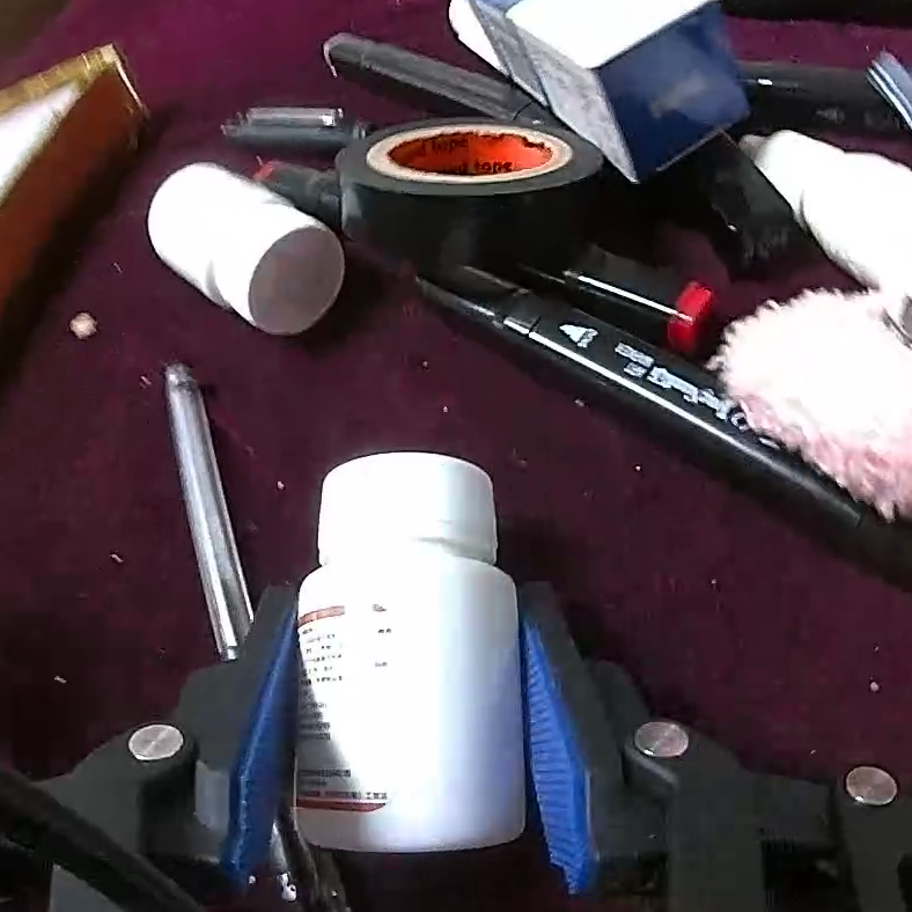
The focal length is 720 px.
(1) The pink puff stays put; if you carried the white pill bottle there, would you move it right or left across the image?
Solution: right
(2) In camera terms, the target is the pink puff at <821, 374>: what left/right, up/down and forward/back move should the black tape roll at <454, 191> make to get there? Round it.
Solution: right 5 cm, down 4 cm, back 5 cm
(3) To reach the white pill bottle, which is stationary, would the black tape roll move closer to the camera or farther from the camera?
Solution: closer
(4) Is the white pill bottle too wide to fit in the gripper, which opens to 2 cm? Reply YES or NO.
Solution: YES
